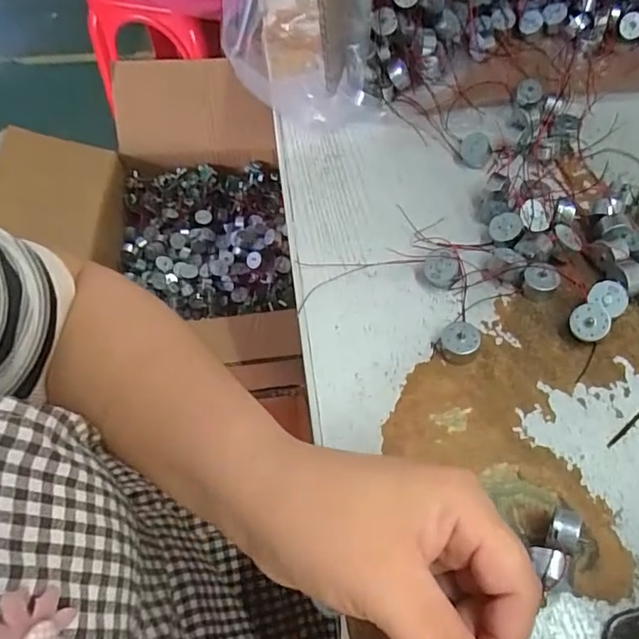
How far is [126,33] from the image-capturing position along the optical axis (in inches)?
55.78

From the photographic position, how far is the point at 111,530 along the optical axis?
0.233 m

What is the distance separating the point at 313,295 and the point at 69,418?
15.8cm

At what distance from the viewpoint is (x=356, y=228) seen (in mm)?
385

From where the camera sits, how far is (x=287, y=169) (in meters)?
0.433

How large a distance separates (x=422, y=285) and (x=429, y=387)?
0.078 metres

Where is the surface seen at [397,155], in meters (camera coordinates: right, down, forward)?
(0.069, -0.135, 0.434)

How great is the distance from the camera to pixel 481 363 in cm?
30.5

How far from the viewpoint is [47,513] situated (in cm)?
21.2

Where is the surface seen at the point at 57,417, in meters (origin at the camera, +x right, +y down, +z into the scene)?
(-0.106, 0.042, 0.234)

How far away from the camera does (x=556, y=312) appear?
0.319 metres

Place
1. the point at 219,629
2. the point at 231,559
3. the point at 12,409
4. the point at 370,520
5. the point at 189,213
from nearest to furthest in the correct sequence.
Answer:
the point at 370,520 < the point at 12,409 < the point at 219,629 < the point at 231,559 < the point at 189,213

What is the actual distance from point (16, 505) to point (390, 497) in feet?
0.448

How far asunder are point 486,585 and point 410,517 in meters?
0.036

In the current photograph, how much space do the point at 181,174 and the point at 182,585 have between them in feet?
2.152

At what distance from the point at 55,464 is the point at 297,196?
0.259m

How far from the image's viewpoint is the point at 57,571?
0.204 m

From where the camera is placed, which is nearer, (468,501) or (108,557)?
(468,501)

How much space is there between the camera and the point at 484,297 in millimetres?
332

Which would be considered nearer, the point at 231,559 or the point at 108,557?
the point at 108,557

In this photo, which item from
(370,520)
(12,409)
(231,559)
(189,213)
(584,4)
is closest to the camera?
(370,520)

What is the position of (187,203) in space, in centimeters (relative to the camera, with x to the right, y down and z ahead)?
(-19.5, -17.7, 86.8)

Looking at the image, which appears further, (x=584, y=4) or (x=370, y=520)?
(x=584, y=4)
